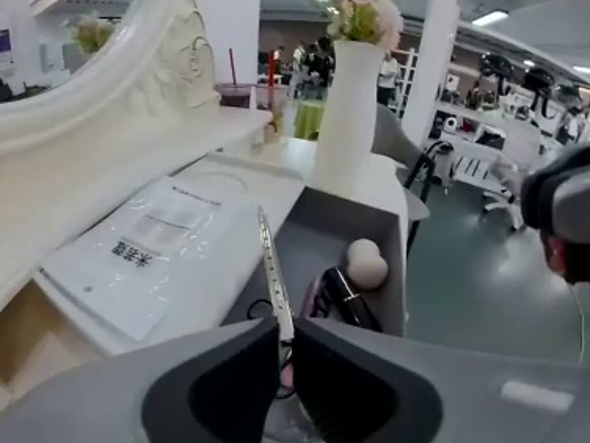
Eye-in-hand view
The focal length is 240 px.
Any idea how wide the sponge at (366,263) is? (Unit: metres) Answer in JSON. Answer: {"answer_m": 0.039}
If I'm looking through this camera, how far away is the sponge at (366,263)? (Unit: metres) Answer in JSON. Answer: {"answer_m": 0.225}
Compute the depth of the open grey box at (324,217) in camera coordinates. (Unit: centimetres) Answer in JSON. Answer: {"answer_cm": 29.5}
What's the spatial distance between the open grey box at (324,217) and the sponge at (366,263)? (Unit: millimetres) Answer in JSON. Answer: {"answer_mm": 88}
